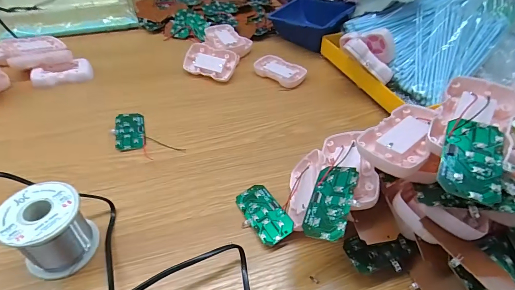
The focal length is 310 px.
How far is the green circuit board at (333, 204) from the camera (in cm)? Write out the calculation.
Edge pixels: (339, 166), (320, 239)
Real size ≈ 6.7 cm
Size in pixels = √((339 - 320)² + (239 - 166)²) = 75 px
Depth = focal length · real size / size in pixels = 310 · 6.7 / 75 = 27.7 cm
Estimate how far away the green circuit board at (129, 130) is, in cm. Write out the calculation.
Edge pixels: (130, 113), (130, 150)
Real size ≈ 5.1 cm
Size in pixels = 150 - 113 = 37 px
Depth = focal length · real size / size in pixels = 310 · 5.1 / 37 = 42.7 cm
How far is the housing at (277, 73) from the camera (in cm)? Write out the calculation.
Edge pixels: (255, 61), (303, 81)
Real size ≈ 9.1 cm
Size in pixels = √((303 - 255)² + (81 - 61)²) = 52 px
Depth = focal length · real size / size in pixels = 310 · 9.1 / 52 = 54.2 cm
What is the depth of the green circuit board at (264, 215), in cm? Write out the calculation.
Edge pixels: (243, 191), (283, 239)
Real size ≈ 6.7 cm
Size in pixels = √((283 - 243)² + (239 - 191)²) = 62 px
Depth = focal length · real size / size in pixels = 310 · 6.7 / 62 = 33.5 cm
